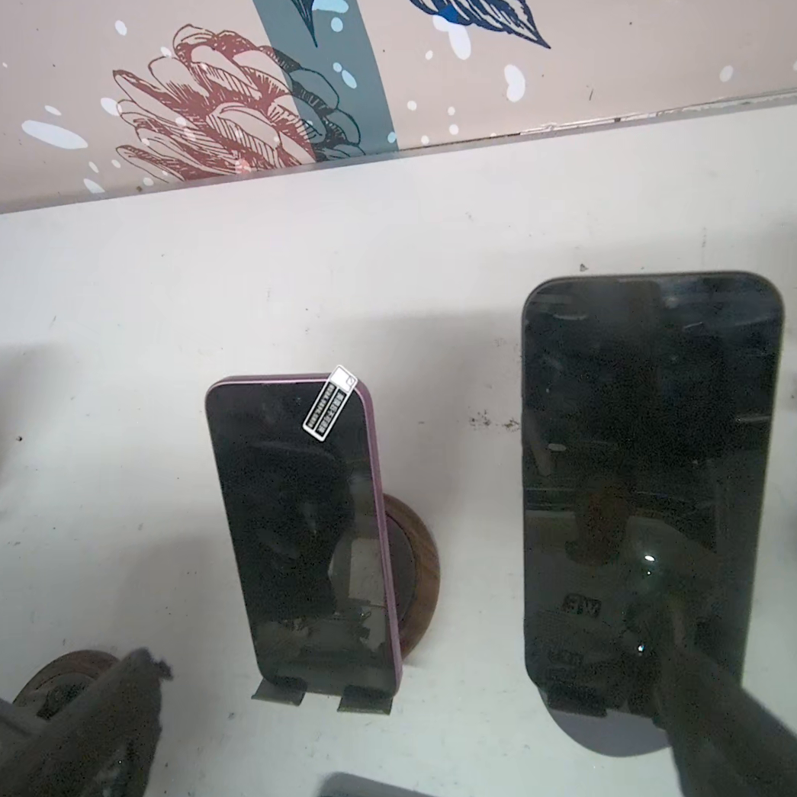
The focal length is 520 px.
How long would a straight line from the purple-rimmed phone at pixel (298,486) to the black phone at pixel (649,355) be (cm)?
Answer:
About 14.0 centimeters apart.
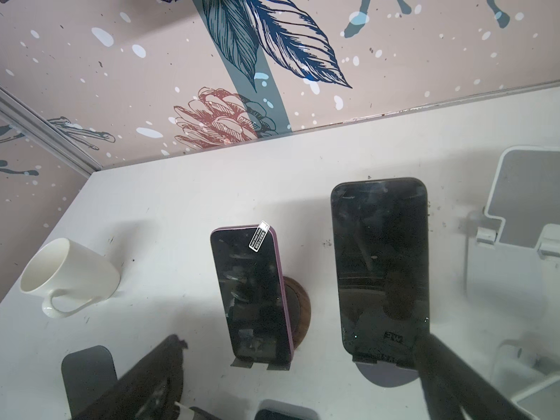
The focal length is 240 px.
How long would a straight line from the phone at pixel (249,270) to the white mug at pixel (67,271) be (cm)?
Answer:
About 31.2 centimeters apart.
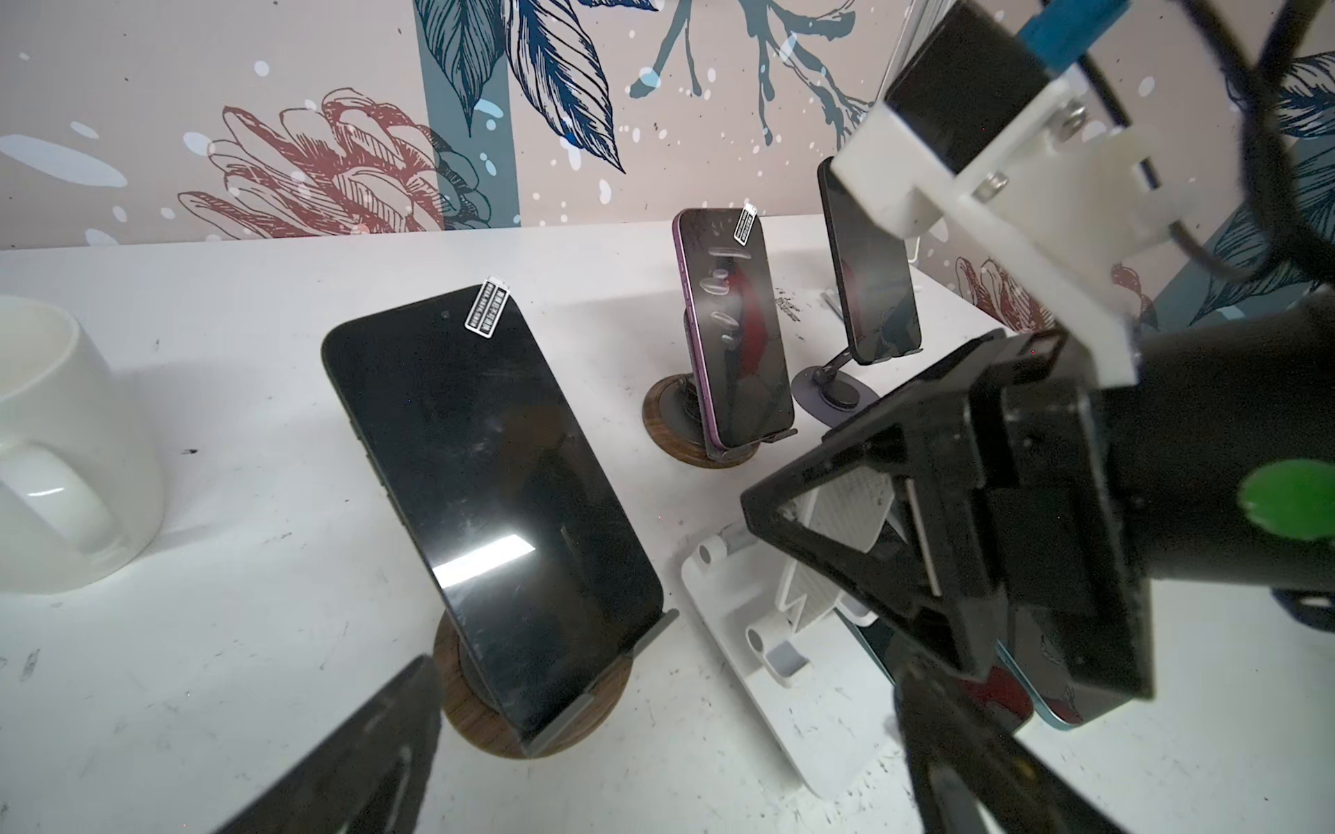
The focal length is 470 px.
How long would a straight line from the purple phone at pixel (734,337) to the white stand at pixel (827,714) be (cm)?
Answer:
About 20.1 centimeters apart.
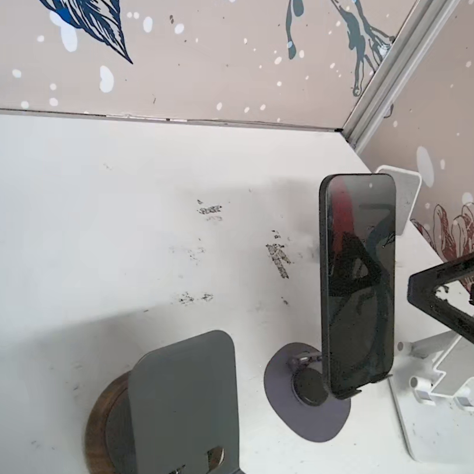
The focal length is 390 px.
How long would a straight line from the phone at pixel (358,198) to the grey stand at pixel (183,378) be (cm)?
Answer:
About 15.9 centimeters apart.
